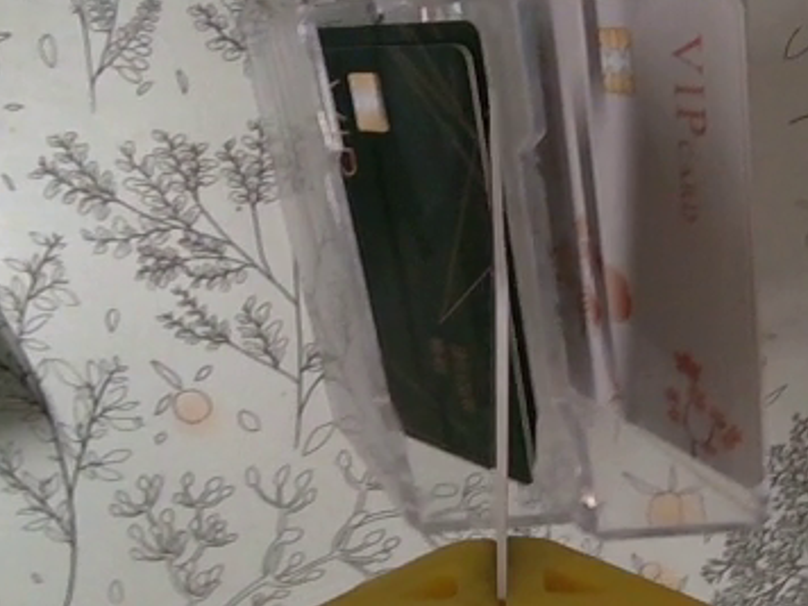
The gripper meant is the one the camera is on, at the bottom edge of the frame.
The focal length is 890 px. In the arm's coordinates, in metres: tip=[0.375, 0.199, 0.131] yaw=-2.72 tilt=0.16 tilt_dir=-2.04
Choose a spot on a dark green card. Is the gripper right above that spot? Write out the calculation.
Dark green card: pixel (407, 82)
Where the gripper would land: (441, 308)
Offset right in the image ≈ -0.004 m
Offset up in the image ≈ 0.041 m
Image right, in the arm's axes = (cos(yaw), sin(yaw)) = (cos(-2.72), sin(-2.72)) = (-0.912, -0.409)
Image up, in the arm's axes = (-sin(yaw), cos(yaw)) = (0.409, -0.912)
Move = offset right × image right + offset up × image up = -0.004 × (-0.912, -0.409) + 0.041 × (0.409, -0.912) = (0.020, -0.036) m
Goal = tip + move = (0.375, 0.199) + (0.020, -0.036) = (0.395, 0.163) m
Length of the move = √(0.020² + (-0.036)²) = 0.041 m
Lined up (within 0.02 m)? 0.041 ≥ 0.02, so no
